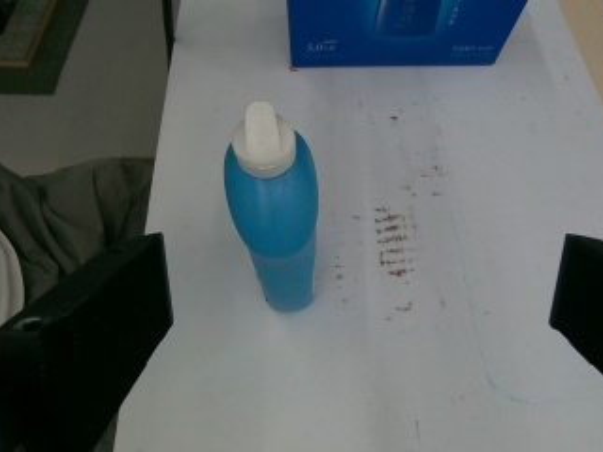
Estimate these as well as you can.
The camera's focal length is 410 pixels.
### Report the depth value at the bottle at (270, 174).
approx. 21.5 centimetres

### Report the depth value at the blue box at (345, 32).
approx. 44.6 centimetres

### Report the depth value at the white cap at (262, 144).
approx. 20.7 centimetres

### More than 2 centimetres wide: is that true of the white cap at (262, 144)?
yes

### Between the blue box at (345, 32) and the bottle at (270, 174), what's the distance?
approx. 29.9 centimetres

